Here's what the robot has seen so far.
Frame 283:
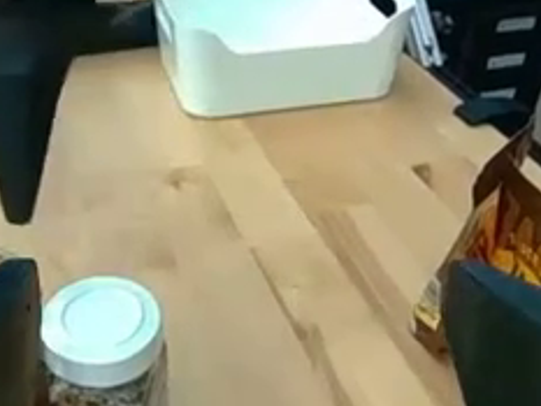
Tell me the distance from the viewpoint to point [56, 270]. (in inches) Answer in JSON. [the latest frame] {"answer_in": 17.4}
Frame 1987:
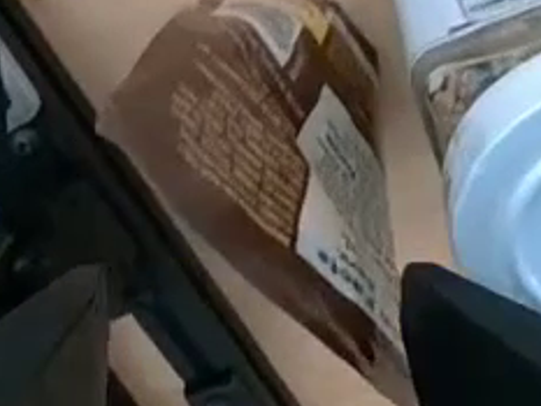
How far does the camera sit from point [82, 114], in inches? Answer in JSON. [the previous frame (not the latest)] {"answer_in": 23.2}
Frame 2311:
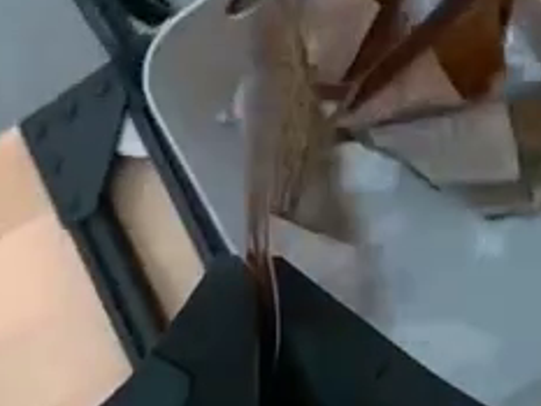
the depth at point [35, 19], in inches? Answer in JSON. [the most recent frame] {"answer_in": 52.9}
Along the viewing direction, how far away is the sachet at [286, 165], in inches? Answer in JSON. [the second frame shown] {"answer_in": 4.7}
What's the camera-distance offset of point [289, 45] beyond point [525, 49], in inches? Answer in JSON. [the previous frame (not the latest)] {"answer_in": 1.4}
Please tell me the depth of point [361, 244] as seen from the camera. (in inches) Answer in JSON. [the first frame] {"answer_in": 19.0}
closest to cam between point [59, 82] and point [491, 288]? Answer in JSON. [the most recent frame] {"answer": "point [491, 288]"}
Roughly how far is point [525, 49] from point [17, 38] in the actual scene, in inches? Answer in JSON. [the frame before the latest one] {"answer_in": 5.2}
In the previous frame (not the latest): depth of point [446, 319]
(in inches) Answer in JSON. {"answer_in": 3.6}
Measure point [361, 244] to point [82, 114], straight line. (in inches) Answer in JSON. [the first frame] {"answer_in": 9.9}
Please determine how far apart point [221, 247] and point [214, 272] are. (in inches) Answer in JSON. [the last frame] {"answer_in": 7.3}
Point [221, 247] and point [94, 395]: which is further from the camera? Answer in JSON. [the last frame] {"answer": "point [94, 395]"}
